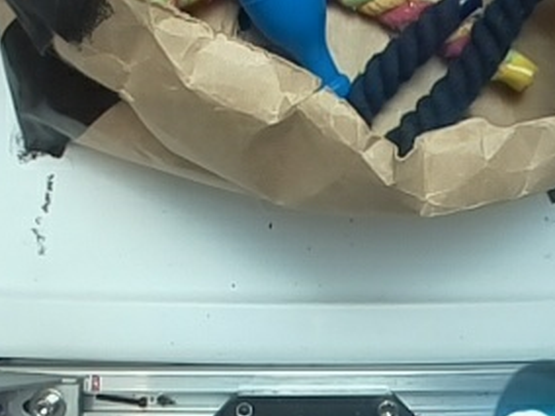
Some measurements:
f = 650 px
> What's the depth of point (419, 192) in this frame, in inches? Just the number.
7.8
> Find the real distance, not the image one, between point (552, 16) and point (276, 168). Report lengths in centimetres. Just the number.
16.2
